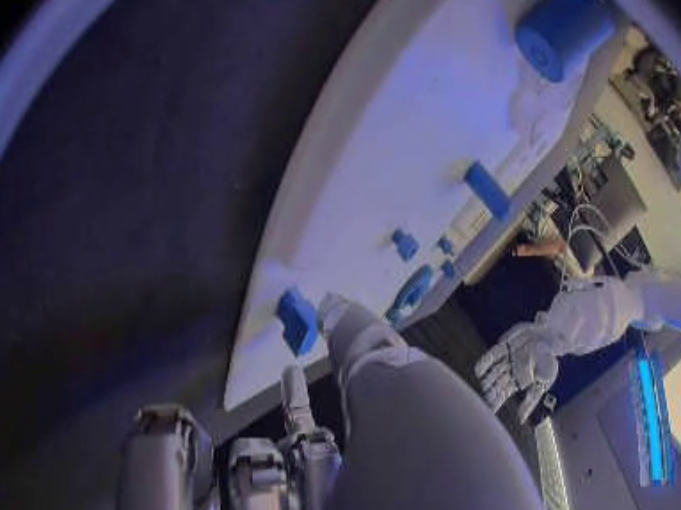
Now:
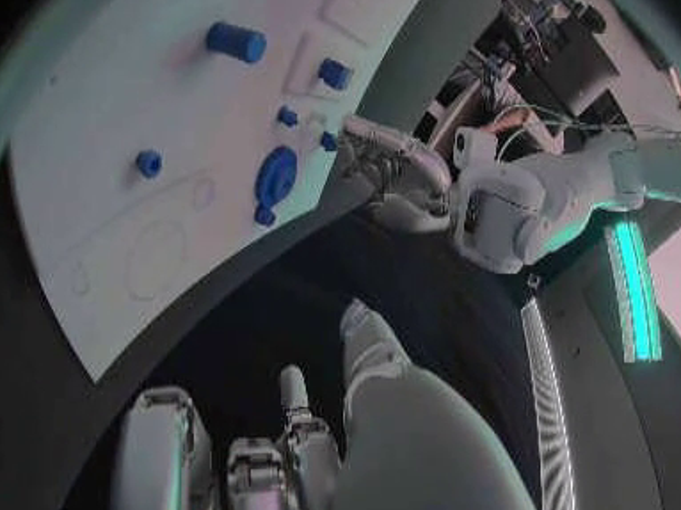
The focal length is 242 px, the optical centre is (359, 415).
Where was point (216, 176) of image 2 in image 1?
[393, 274]
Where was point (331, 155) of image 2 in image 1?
[437, 276]
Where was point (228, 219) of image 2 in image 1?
[374, 311]
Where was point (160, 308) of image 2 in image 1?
[302, 369]
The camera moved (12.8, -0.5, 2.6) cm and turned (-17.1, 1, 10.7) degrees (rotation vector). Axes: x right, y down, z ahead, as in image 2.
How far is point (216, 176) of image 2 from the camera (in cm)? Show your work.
In image 1: (393, 274)
Lens distortion: too large to triangulate
Depth: about 14.9 cm
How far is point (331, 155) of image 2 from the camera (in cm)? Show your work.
In image 1: (437, 276)
Lens distortion: too large to triangulate
Depth: about 29.1 cm
